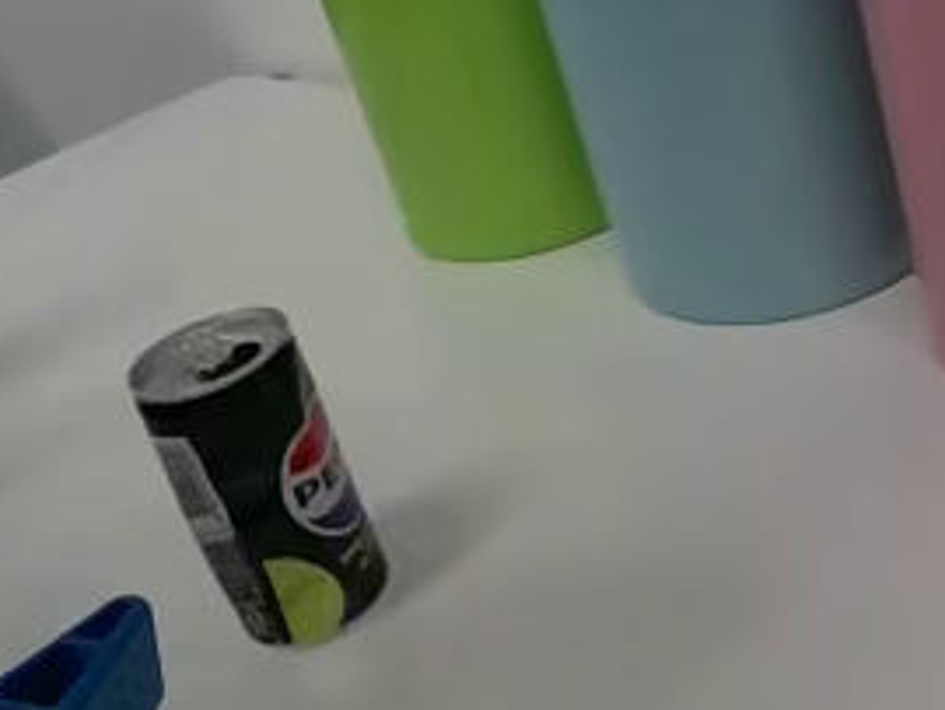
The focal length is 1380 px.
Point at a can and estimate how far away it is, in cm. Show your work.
Pixel: (260, 480)
Edge pixels: (194, 321), (329, 636)
Size in the image = sqrt((329 - 194)^2 + (636 - 321)^2) = 343 px
True size ≈ 11.3 cm
Depth = focal length * true size / size in the image = 1380 * 11.3 / 343 = 45.5 cm
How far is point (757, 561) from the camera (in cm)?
44.0
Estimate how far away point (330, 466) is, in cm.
44.7
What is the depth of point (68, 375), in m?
0.70
